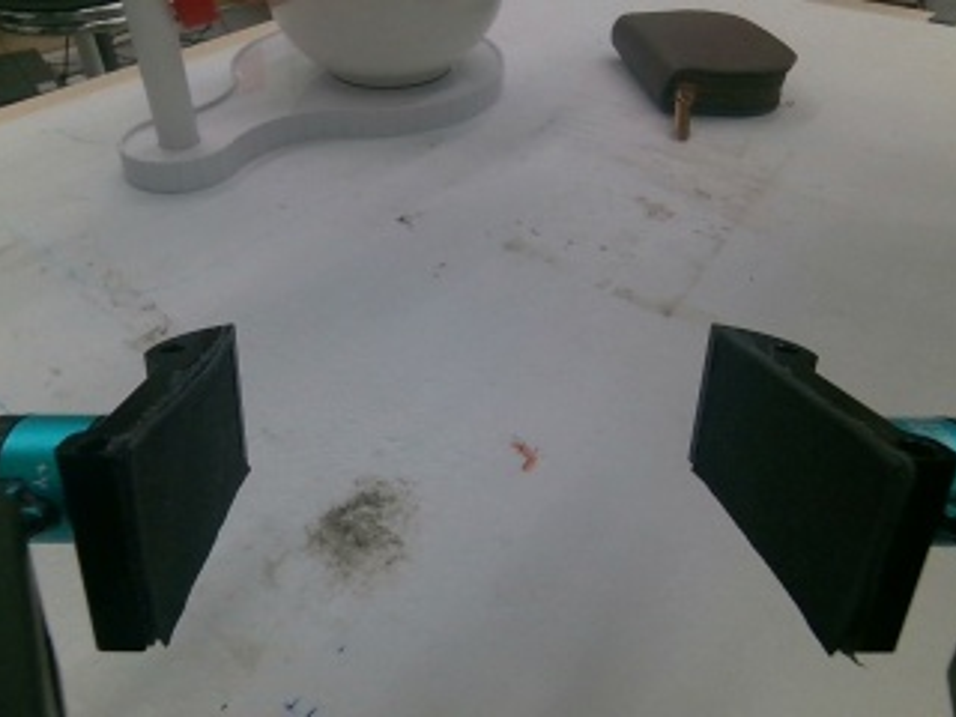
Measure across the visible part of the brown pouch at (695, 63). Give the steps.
Actual size ≈ 8.9 cm
Opposite edges: (641, 81), (775, 38)
Apparent size = √((775 - 641)² + (81 - 38)²) = 141 px
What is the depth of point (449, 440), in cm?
20.1
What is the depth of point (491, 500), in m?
0.184
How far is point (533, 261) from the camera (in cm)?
27.1
